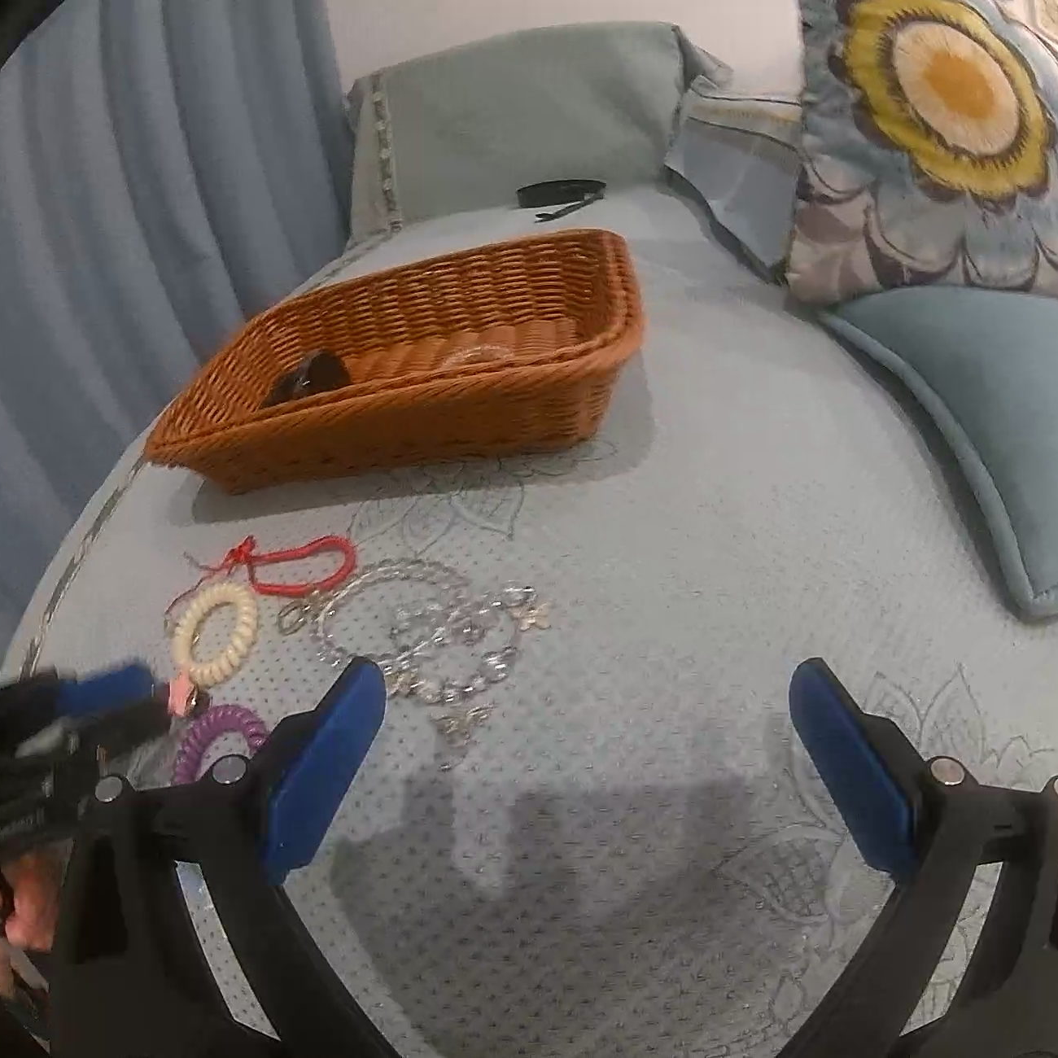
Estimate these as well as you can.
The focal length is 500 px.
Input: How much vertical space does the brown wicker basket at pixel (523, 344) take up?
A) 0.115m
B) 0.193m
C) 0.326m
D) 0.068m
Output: D)
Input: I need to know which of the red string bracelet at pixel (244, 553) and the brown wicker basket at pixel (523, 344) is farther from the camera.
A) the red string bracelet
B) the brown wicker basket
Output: B)
